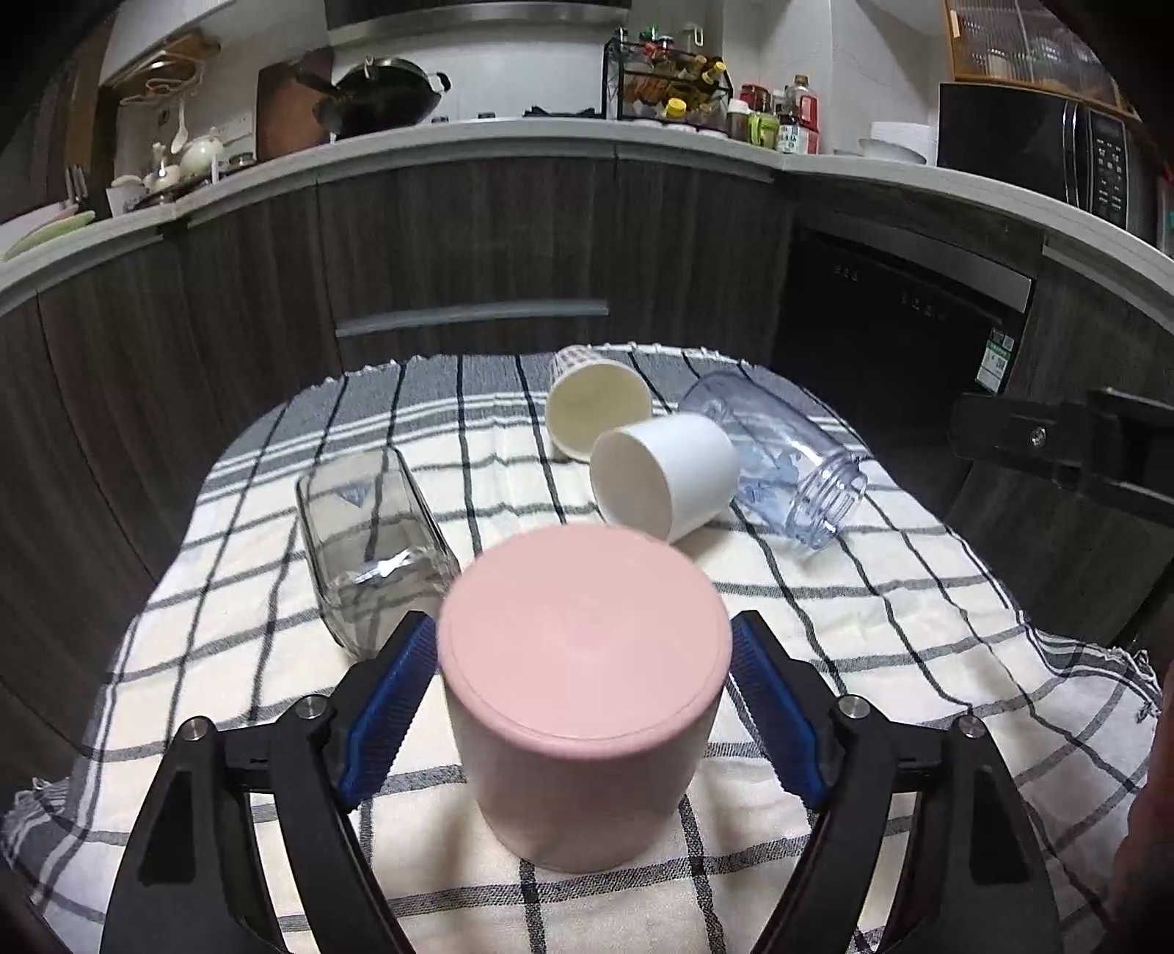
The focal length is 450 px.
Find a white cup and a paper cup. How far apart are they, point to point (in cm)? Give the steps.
White cup: pixel (665, 474), depth ≈ 21.0 cm
Paper cup: pixel (595, 412), depth ≈ 30.2 cm
Difference across the image ≈ 5.6 cm
Depth difference = 30.2 - 21.0 = 9.2 cm
Straight-line distance = √(difference across the image² + depth difference²) = √(5.6² + 9.2²) = 10.8 cm
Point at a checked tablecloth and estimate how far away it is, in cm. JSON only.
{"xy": [844, 661], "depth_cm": 18.7}
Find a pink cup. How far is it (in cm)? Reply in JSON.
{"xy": [584, 690], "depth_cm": 7.3}
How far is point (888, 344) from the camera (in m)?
0.606
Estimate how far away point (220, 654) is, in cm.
17.0
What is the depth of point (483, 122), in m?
0.602
